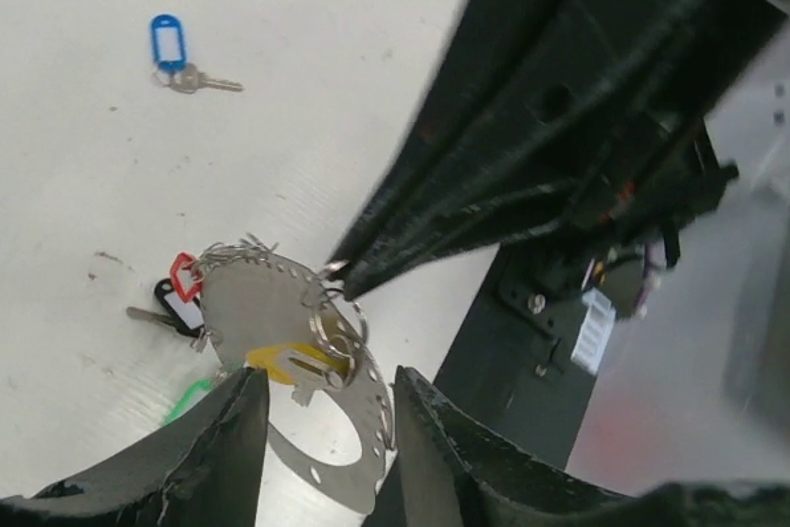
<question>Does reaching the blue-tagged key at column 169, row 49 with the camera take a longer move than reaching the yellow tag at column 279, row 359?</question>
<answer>Yes.</answer>
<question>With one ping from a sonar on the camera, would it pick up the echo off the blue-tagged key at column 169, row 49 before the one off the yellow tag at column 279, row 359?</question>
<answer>No.</answer>
